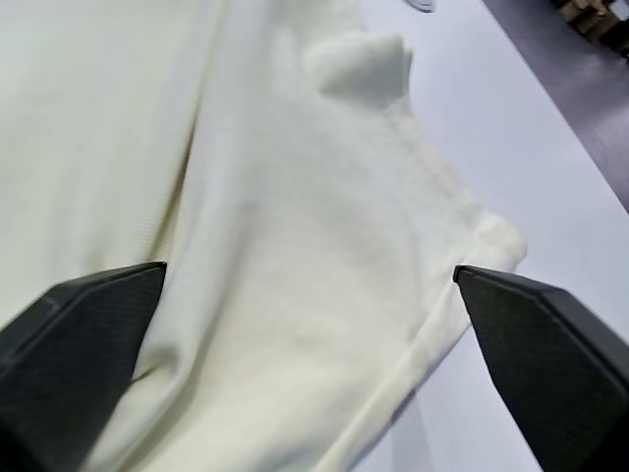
What's the distance from my viewpoint to the surface at (276, 186)? [inches]

4.5 in

What's the distance from my viewpoint to the surface at (296, 170)? [inches]

4.8 in

What's the distance from my viewpoint to the surface at (182, 228)? [inches]

3.7 in

